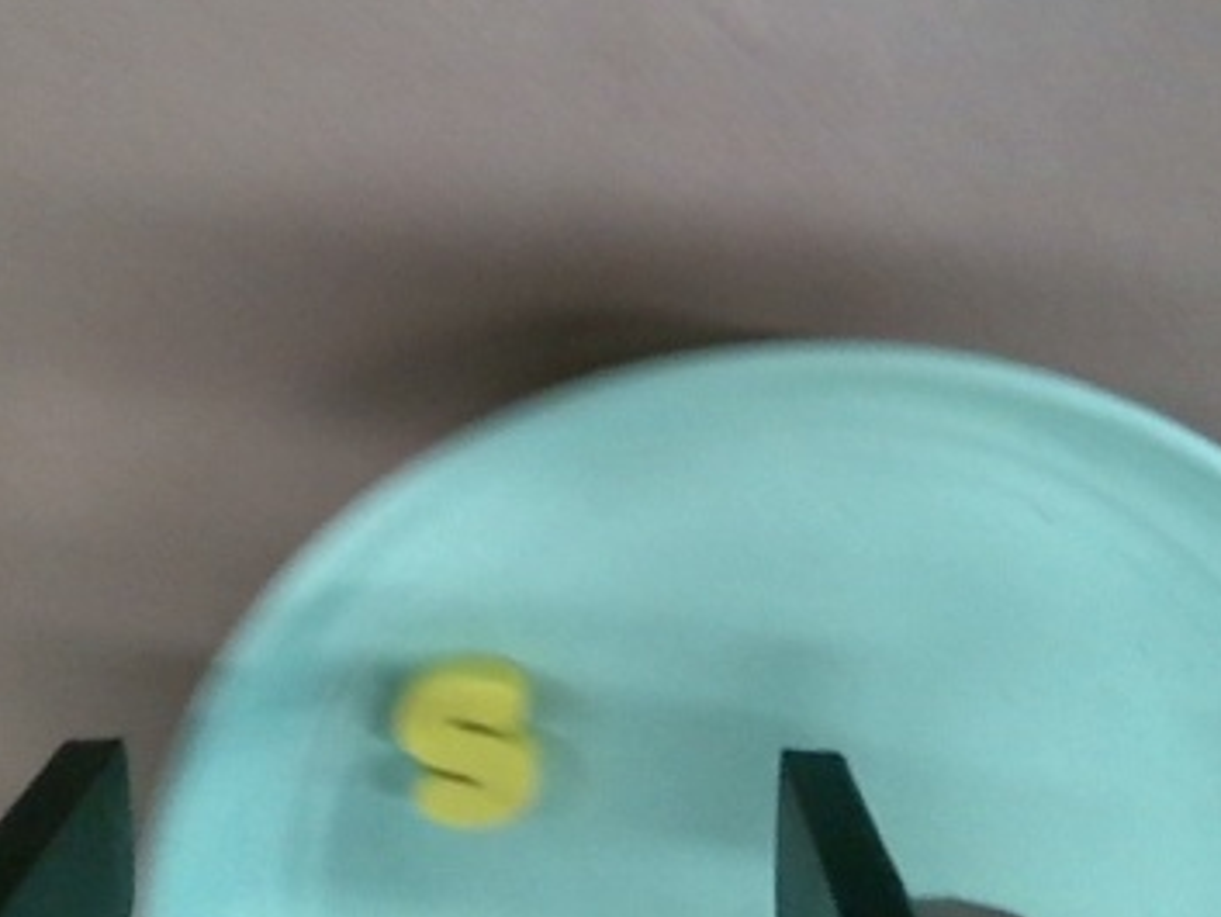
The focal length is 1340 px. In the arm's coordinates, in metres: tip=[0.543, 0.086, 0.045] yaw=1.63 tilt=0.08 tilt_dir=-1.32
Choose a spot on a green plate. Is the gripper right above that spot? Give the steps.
Green plate: pixel (1098, 655)
Going straight down, the gripper lands at: (500, 665)
Offset right in the picture ≈ 0.091 m
Offset up in the picture ≈ 0.002 m
Picture right, in the arm's axes = (cos(yaw), sin(yaw)) = (cos(1.63), sin(1.63)) = (-0.059, 0.998)
Picture up, in the arm's axes = (-sin(yaw), cos(yaw)) = (-0.998, -0.059)
Move = offset right · picture right + offset up · picture up = 0.091 · (-0.059, 0.998) + 0.002 · (-0.998, -0.059) = (-0.007, 0.091) m
New position = tip + move = (0.543, 0.086) + (-0.007, 0.091) = (0.536, 0.177) m
Length of the move = √((-0.007)² + 0.091²) = 0.091 m
Lined up (within 0.02 m)? 0.091 ≥ 0.02, so no
